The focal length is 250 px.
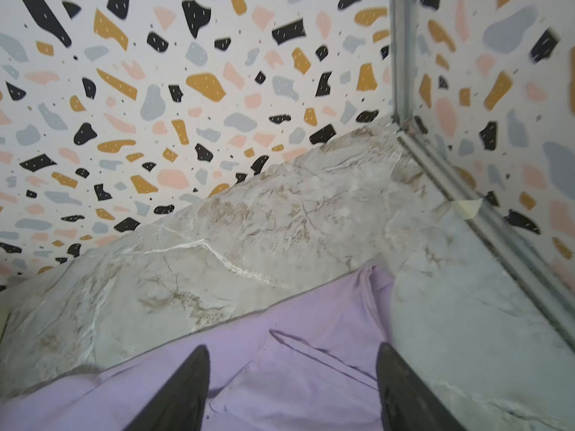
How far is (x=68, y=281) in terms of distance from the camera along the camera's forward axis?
56.8 centimetres

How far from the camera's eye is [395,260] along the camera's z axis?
1.107 ft

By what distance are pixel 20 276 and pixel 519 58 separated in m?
1.037

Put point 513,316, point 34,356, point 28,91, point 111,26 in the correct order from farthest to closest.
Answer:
1. point 34,356
2. point 28,91
3. point 111,26
4. point 513,316

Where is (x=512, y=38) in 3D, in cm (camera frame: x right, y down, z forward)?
(24.0, -17.7, 26.0)

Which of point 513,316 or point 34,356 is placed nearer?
point 513,316

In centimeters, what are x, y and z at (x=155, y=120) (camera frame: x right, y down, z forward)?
(-23.7, -16.0, 45.6)

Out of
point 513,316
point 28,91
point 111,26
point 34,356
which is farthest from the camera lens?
point 34,356

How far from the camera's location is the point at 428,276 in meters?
0.312

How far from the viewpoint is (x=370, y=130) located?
0.496 meters

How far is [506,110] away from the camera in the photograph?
29.8 centimetres

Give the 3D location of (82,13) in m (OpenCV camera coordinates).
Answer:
(-0.276, -0.256, 0.342)

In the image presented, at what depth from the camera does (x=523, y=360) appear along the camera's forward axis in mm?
239

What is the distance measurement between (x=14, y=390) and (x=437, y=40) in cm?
88.0

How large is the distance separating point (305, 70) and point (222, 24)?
0.149m

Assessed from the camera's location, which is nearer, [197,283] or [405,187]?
[405,187]

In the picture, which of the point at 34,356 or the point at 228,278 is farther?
the point at 34,356

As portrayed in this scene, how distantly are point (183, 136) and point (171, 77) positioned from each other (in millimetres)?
101

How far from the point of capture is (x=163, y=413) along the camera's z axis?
64mm

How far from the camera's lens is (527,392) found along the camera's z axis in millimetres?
227

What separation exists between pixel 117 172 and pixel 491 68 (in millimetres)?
631

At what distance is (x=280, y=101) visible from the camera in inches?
18.65

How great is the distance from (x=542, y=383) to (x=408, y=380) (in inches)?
10.73
